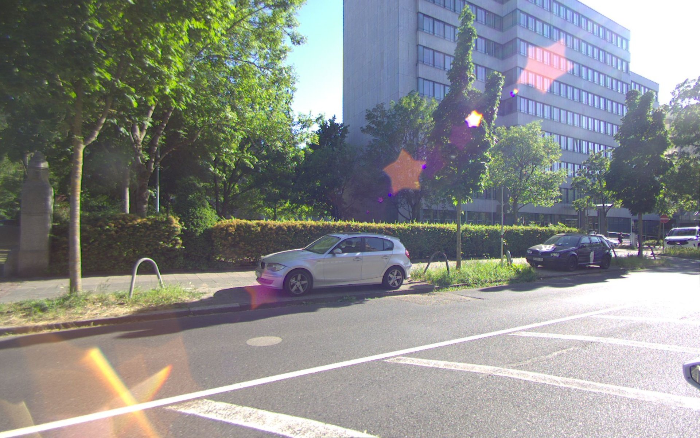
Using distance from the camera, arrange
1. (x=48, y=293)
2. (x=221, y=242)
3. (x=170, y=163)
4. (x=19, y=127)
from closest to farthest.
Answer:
(x=48, y=293)
(x=221, y=242)
(x=19, y=127)
(x=170, y=163)

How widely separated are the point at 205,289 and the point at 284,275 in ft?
7.15

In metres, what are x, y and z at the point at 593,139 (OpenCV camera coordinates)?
(38.83, -12.66, 57.93)

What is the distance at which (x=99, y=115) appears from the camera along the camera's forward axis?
705cm

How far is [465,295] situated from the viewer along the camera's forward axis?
9093 millimetres

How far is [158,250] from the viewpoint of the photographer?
11028 mm

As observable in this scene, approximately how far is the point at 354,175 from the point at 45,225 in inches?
1328

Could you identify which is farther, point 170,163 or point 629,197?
point 170,163

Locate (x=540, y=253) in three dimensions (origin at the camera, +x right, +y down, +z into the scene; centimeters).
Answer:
(751, 123, 1439)

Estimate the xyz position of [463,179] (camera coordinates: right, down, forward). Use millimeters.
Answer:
(3435, -1257, 11153)

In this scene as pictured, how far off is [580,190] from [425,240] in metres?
33.4

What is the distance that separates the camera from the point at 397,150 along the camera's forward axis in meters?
36.0

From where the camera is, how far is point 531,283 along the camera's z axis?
35.9 ft

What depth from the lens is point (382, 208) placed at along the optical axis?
143 ft

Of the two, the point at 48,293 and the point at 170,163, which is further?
the point at 170,163

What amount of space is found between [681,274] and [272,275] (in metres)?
14.1

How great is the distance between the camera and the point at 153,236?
10.9 m

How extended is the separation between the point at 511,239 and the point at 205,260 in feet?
51.9

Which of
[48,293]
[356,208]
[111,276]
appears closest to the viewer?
[48,293]

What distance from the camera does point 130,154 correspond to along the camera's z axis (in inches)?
546

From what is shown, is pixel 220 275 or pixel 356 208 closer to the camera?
pixel 220 275

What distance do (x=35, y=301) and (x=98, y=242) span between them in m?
3.11

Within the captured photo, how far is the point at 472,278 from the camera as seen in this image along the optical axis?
10959mm
